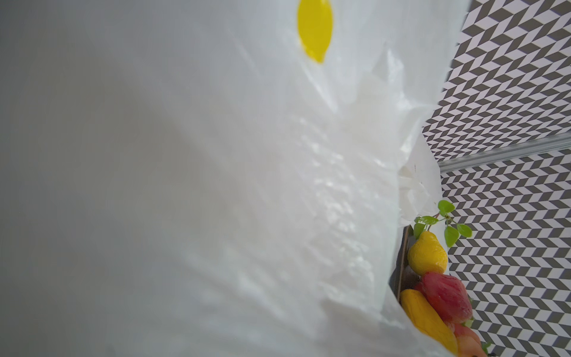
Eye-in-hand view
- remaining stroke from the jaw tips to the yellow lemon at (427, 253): 0.165 metres.
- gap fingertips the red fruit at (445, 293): 0.255 metres.
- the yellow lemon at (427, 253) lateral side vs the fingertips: Right.
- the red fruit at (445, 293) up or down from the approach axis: Down.
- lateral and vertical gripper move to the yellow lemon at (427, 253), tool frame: Right by 0.184 metres / down by 0.121 metres.
